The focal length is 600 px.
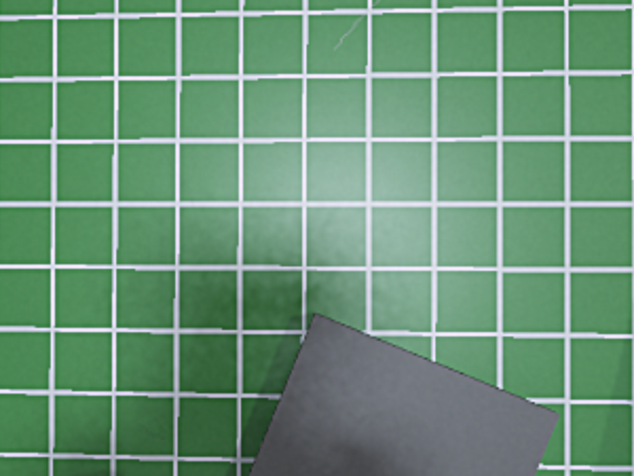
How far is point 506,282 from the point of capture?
17.6 centimetres

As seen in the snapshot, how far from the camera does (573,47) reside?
0.586ft

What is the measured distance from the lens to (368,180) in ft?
0.577

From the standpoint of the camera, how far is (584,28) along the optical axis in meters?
0.179

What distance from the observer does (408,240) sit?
0.576 ft

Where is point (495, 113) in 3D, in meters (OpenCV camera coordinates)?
(0.051, -0.035, 0.177)

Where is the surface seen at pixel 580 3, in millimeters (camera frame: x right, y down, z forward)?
(74, -66, 179)

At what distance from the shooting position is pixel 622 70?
179 mm

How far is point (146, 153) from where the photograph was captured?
0.175 meters

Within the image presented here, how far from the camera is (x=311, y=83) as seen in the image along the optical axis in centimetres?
17.7
